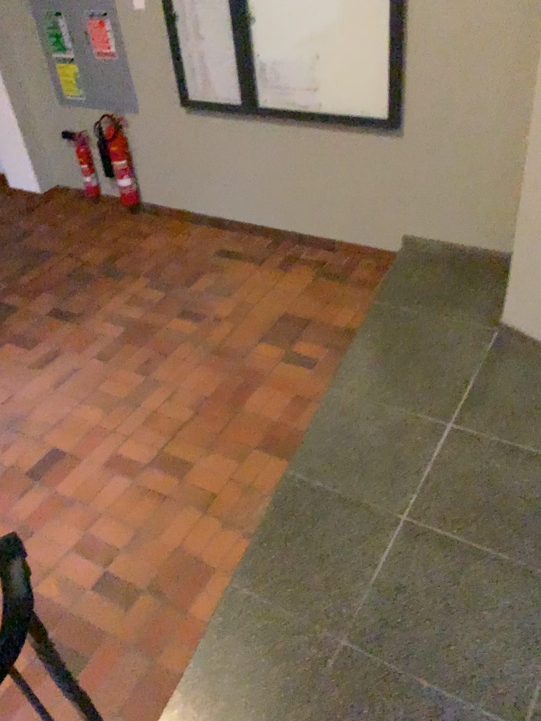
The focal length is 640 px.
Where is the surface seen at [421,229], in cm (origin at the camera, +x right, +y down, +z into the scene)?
(92, -79, 392)

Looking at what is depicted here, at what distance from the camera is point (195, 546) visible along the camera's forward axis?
264 cm

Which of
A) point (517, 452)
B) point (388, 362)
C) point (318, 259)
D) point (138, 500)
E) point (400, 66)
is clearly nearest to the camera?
point (517, 452)

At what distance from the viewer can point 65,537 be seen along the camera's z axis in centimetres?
273

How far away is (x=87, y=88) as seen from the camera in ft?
15.6

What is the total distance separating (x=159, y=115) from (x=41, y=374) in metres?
2.03

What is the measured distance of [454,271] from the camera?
3.77 metres

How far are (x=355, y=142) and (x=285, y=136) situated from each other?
0.47 meters

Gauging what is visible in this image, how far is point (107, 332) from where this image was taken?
386 cm

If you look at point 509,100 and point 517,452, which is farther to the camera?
point 509,100

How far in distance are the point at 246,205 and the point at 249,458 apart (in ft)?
7.08

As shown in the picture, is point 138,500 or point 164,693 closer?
point 164,693

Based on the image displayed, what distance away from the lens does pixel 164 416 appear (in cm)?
325

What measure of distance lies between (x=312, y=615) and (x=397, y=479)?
668 mm

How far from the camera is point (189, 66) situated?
4058 mm

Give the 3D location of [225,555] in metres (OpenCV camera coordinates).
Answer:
(-0.18, 0.78, 2.60)

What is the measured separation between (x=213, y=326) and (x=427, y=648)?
223 cm

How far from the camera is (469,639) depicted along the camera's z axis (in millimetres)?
2082

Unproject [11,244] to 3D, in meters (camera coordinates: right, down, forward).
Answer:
(-1.97, -0.88, 4.88)

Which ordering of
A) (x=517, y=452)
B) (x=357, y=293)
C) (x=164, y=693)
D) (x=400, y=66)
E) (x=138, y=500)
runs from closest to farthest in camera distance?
1. (x=164, y=693)
2. (x=517, y=452)
3. (x=138, y=500)
4. (x=400, y=66)
5. (x=357, y=293)

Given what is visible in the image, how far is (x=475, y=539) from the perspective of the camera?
2.36 meters

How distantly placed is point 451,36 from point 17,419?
115 inches

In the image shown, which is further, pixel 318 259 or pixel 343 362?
pixel 318 259
